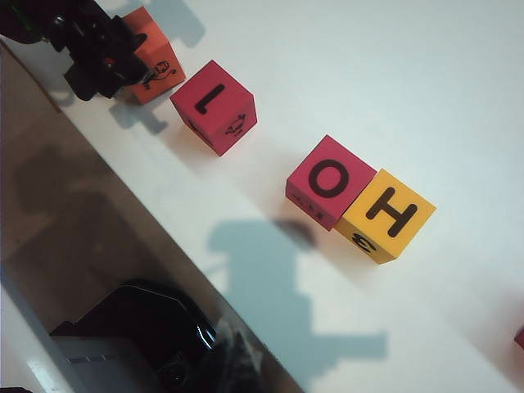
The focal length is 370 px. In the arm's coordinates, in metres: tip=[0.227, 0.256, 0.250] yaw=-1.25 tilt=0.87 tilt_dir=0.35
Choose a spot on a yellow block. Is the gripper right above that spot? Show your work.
Yellow block: pixel (388, 212)
Going straight down, the gripper lands at: (265, 325)
Offset right in the picture ≈ 0.092 m
Offset up in the picture ≈ 0.083 m
Picture right, in the arm's axes = (cos(yaw), sin(yaw)) = (cos(-1.25), sin(-1.25)) = (0.315, -0.949)
Picture up, in the arm's axes = (-sin(yaw), cos(yaw)) = (0.949, 0.315)
Move = offset right · picture right + offset up · picture up = 0.092 · (0.315, -0.949) + 0.083 · (0.949, 0.315) = (0.108, -0.061) m
Target = tip + move = (0.227, 0.256) + (0.108, -0.061) = (0.335, 0.195) m
Distance to move = √(0.108² + (-0.061)²) = 0.124 m
Lined up (within 0.02 m)? 0.124 ≥ 0.02, so no
